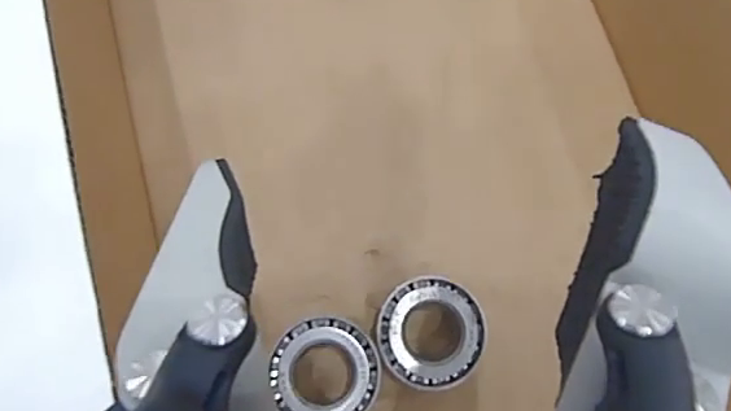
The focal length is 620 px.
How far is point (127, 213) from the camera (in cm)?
20.1
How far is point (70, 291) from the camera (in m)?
0.220
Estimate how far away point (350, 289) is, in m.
0.225
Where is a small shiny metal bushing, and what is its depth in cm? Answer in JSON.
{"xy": [425, 296], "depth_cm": 21.4}
